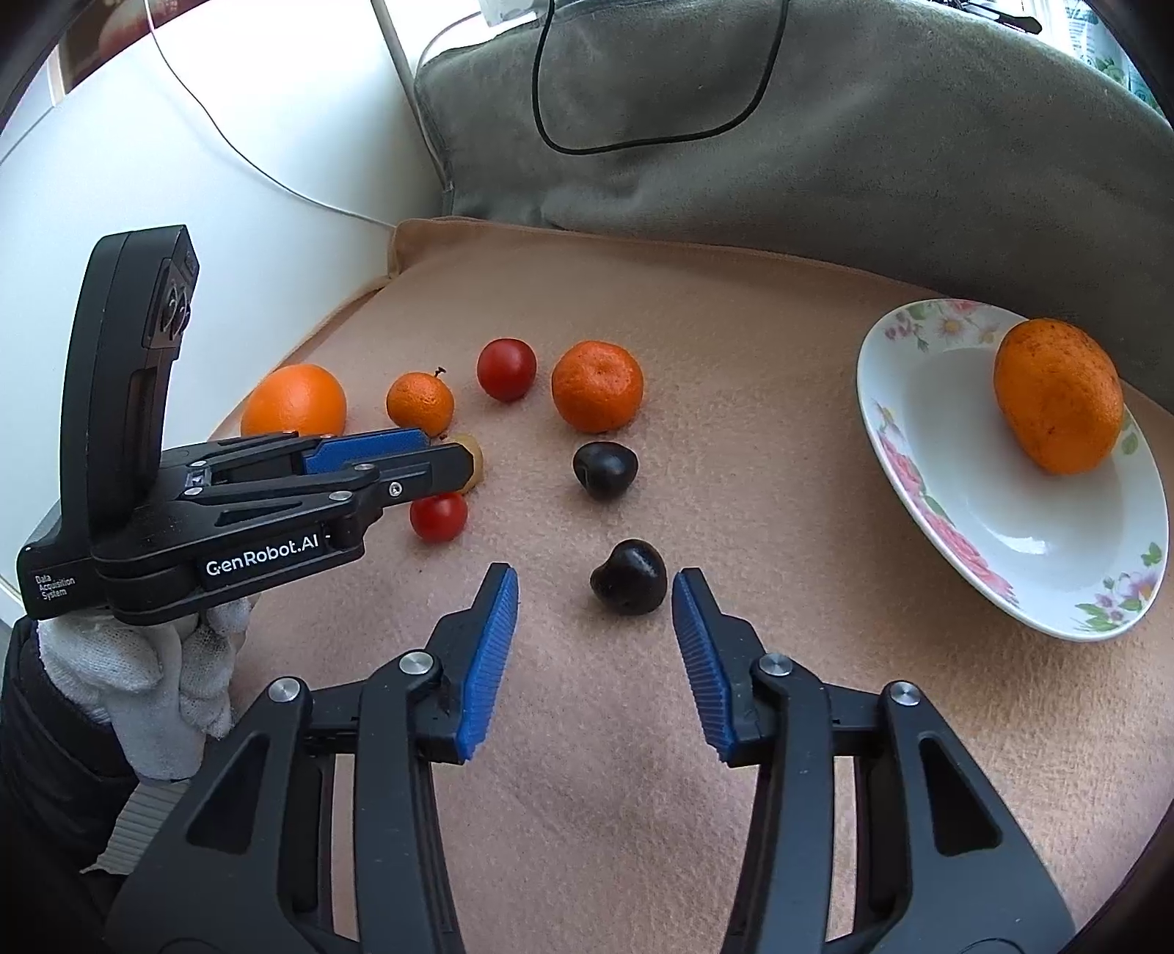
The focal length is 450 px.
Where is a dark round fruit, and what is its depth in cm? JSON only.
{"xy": [629, 584], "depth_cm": 13.8}
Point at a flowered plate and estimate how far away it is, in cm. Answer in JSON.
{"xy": [955, 485], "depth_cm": 13.3}
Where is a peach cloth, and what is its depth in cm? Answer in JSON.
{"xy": [596, 826], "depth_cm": 10.0}
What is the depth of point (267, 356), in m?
0.327
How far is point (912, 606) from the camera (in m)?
0.120
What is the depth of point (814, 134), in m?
0.162
